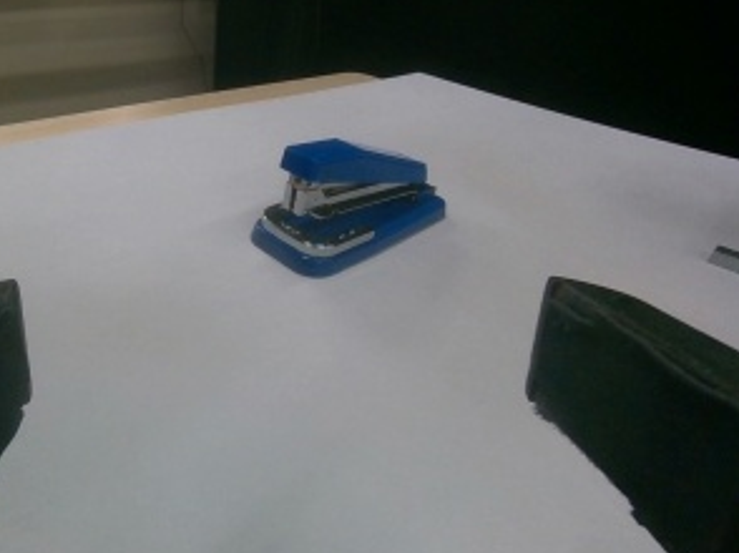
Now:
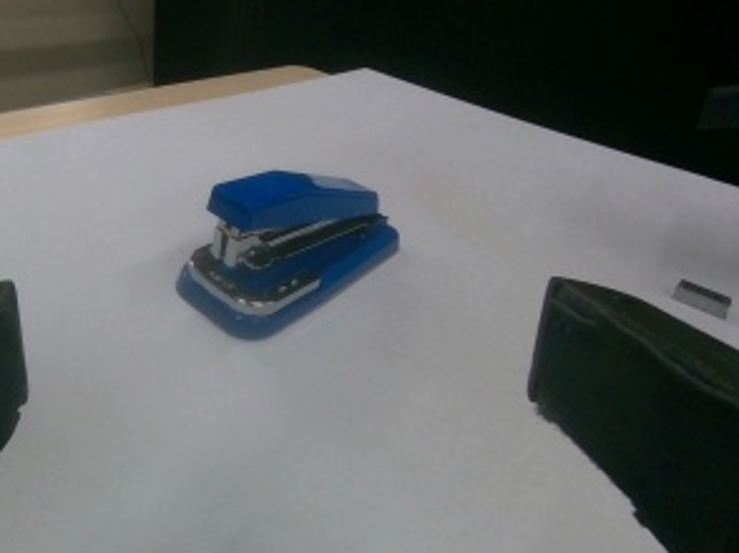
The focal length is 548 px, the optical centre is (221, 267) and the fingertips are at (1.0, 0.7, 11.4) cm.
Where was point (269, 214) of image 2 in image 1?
[332, 170]
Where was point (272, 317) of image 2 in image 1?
[334, 259]
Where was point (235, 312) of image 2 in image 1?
[301, 254]
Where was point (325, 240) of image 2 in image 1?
[379, 201]
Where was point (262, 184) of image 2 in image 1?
[326, 147]
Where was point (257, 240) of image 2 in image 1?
[321, 194]
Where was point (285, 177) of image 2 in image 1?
[345, 144]
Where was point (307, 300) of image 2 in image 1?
[365, 248]
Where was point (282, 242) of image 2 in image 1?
[342, 200]
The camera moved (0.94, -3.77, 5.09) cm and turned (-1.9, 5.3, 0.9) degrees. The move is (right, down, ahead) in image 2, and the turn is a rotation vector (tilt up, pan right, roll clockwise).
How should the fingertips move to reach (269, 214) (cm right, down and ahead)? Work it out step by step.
In image 1: (332, 170)
Lens distortion: small
Corrected for the turn = (332, 170) rotated by (1.9, -5.3, -0.9) degrees = (279, 151)
Parallax in y = 151 − 214 = -63 px
Pixels from centre = 151 − 267 = -116 px
Depth = (focal length × move down − pixels from centre × move ahead) ÷ parallax = (548 × (-3.77) − (-116) × 5.09) ÷ (-63) = (-2065.96 − (-590.44)) ÷ (-63) = -1475.52 ÷ (-63) = 23.4 cm
Right of the camera = (x − centre x) × depth ÷ focal length = (269 − 221) × 23.4 ÷ 548 = 2.0 cm
Down from the camera = (y − centre y) × depth ÷ focal length = (214 − 267) × 23.4 ÷ 548 = -2.3 cm
From the fingertips = (right, down, depth) − fingertips = (2.0, -2.3, 23.4) − (1.0, 0.7, 11.4) = (1.0, -3.0, 12.0) cm
Between the fingers? no
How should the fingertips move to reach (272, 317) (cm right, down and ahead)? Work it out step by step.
In image 1: (334, 259)
Lens distortion: small
Corrected for the turn = (334, 259) rotated by (1.9, -5.3, -0.9) degrees = (282, 240)
Parallax in y = 240 − 317 = -77 px
Pixels from centre = 240 − 267 = -27 px
Depth = (focal length × move down − pixels from centre × move ahead) ÷ parallax = (548 × (-3.77) − (-27) × 5.09) ÷ (-77) = (-2065.96 − (-137.43)) ÷ (-77) = -1928.53 ÷ (-77) = 25.0 cm
Right of the camera = (x − centre x) × depth ÷ focal length = (272 − 221) × 25.0 ÷ 548 = 2.3 cm
Down from the camera = (y − centre y) × depth ÷ focal length = (317 − 267) × 25.0 ÷ 548 = 2.3 cm
From the fingertips = (right, down, depth) − fingertips = (2.3, 2.3, 25.0) − (1.0, 0.7, 11.4) = (1.3, 1.6, 13.6) cm
Between the fingers? no
